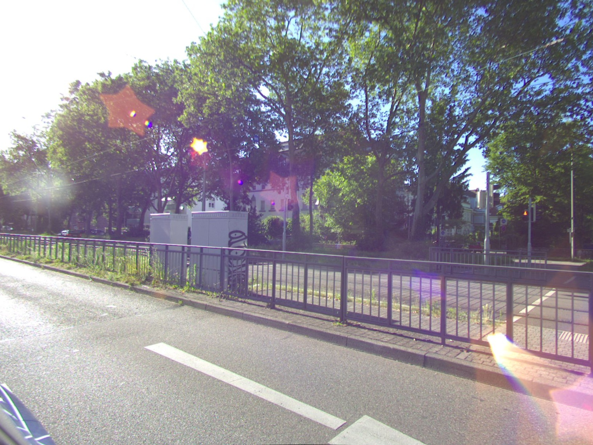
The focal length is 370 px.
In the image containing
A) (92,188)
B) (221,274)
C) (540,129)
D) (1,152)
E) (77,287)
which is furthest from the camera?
(1,152)

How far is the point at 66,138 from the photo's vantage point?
38029 millimetres

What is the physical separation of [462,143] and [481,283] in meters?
12.9

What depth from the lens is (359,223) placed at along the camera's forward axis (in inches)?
1723

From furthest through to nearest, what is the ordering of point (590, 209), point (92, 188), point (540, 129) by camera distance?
point (92, 188) → point (590, 209) → point (540, 129)

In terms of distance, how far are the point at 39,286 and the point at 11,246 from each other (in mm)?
14673

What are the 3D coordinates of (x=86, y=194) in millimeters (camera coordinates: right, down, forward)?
(-32315, -4165, 57738)

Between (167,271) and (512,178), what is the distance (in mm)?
39945

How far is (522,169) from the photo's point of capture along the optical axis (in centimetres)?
3805

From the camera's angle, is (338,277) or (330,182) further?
(330,182)

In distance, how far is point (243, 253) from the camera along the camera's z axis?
25.5 feet

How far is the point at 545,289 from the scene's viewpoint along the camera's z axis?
9.89 meters

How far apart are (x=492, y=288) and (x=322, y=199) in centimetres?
3529

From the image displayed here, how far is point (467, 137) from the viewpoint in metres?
23.5

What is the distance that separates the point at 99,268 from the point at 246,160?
27.4 m

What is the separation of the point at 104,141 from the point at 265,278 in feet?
101

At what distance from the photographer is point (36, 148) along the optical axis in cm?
6308

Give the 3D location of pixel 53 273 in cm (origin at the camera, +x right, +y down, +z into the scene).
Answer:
(-767, 156, 1189)

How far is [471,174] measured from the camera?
51895 millimetres

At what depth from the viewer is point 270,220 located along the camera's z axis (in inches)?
2068

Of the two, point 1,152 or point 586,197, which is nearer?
point 586,197

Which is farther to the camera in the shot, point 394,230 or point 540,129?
point 394,230

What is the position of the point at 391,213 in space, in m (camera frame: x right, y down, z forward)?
(11.31, -0.99, 43.35)
